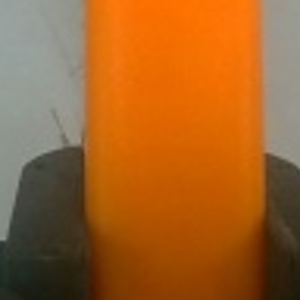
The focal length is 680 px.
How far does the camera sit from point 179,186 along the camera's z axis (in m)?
0.069

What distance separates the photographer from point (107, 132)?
0.070 m

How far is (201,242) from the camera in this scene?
0.229ft

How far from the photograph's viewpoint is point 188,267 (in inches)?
2.74

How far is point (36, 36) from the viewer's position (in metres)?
0.171

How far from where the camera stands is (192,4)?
72 mm

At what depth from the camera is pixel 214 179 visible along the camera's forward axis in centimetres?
7.0

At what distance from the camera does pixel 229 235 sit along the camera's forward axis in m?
0.070
